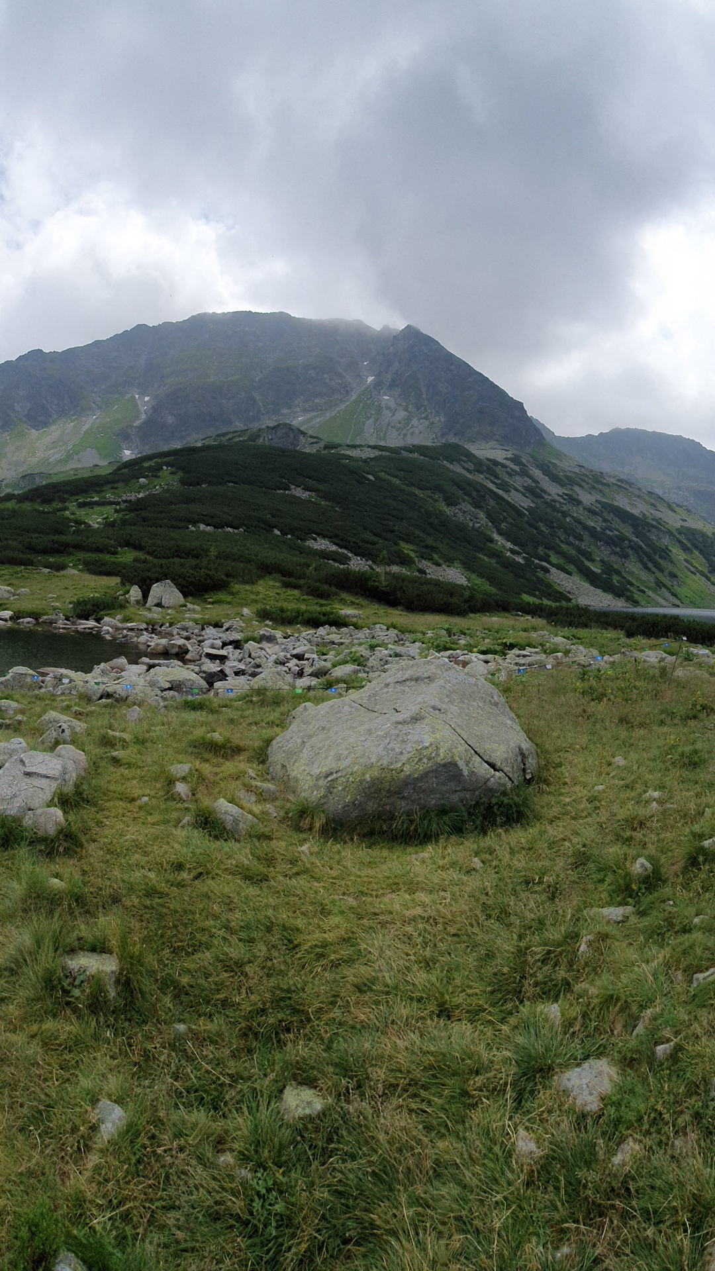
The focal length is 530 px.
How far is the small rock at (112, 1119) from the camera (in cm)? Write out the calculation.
Opposite edges: (101, 1100), (101, 1144)
Real span ≈ 26.1 cm
Apparent span = 1144 - 1100 = 44 px
Depth = focal length * real span / apparent span = 530 * 26.1 / 44 = 314.4 cm
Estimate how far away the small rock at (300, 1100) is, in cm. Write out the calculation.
Opposite edges: (279, 1103), (326, 1103)
Real span ≈ 28.8 cm
Apparent span = 326 - 279 = 47 px
Depth = focal length * real span / apparent span = 530 * 28.8 / 47 = 324.8 cm
